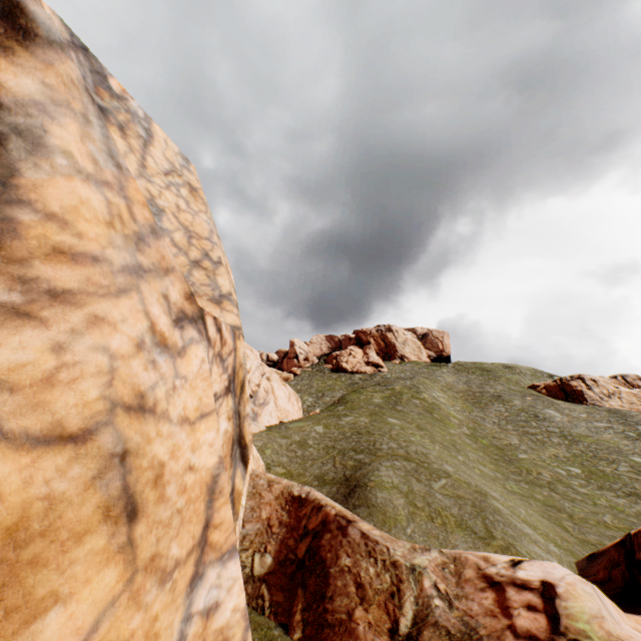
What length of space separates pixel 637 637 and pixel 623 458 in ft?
91.5

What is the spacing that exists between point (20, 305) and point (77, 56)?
6.51 metres

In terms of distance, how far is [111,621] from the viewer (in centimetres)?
305

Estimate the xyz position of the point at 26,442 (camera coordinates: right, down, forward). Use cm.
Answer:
(-244, 101, 266)

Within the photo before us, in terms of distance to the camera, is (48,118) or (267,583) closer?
(48,118)

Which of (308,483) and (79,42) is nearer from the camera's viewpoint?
(79,42)

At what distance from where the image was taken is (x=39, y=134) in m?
3.00

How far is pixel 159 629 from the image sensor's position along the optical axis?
11.6ft

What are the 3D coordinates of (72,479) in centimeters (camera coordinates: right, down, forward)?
(-225, 144, 291)

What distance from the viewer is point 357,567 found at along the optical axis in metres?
9.52

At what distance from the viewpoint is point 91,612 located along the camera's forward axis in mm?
2900

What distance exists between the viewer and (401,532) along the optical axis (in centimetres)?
1224

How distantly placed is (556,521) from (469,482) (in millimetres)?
4911

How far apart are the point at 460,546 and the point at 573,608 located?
15.8 ft

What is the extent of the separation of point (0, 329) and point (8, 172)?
4.47ft

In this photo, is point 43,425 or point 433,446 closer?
point 43,425

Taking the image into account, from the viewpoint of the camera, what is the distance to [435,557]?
9828 mm

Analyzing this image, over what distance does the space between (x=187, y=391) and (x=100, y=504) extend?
1.74 meters

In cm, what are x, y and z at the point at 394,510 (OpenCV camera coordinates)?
(308, 794, 1341)

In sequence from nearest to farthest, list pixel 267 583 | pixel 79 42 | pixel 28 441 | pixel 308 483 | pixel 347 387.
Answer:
1. pixel 28 441
2. pixel 79 42
3. pixel 267 583
4. pixel 308 483
5. pixel 347 387

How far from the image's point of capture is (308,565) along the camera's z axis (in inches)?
401

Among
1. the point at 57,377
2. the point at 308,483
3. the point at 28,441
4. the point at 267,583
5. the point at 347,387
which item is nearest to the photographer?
the point at 28,441

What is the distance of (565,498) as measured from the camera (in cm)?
2022
